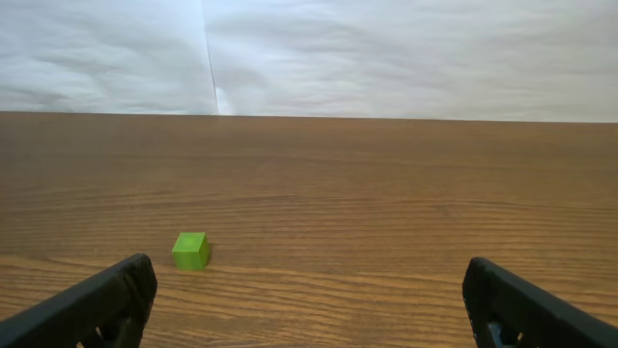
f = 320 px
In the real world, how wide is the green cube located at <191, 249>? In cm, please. 3.4
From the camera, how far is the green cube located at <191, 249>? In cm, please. 30.7
